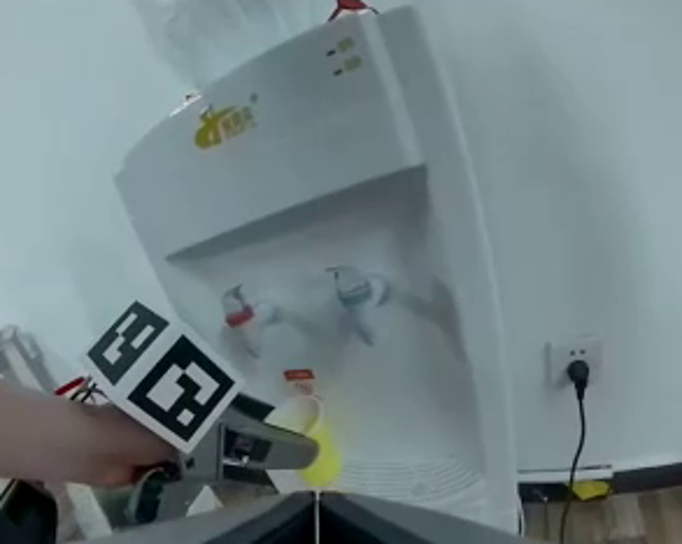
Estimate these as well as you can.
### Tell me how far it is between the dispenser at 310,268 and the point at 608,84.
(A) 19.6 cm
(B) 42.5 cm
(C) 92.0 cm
(B)

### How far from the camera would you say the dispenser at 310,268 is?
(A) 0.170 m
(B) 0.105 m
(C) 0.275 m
(C)

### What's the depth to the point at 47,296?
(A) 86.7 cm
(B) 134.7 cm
(A)

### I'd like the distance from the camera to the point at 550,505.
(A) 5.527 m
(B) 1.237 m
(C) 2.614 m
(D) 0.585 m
(D)

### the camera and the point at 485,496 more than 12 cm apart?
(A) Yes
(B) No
(A)

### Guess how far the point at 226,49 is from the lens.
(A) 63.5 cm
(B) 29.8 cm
(B)

